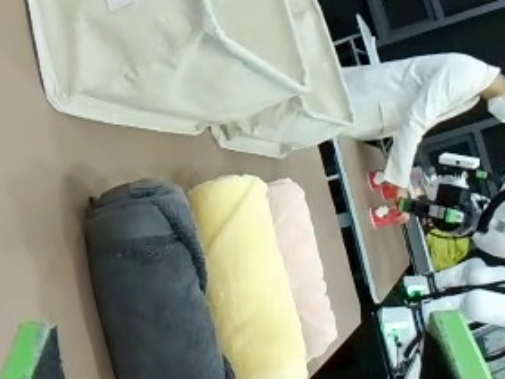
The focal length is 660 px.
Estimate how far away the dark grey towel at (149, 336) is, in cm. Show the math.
True size: about 7.4 cm
Edges: (107, 347), (212, 321)
Size in pixels = sqrt((212 - 107)^2 + (347 - 321)^2) = 108 px
Depth = focal length * true size / size in pixels = 660 * 7.4 / 108 = 45.2 cm
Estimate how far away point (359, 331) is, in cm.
208.2
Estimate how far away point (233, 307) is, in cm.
57.9
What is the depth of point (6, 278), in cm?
36.3
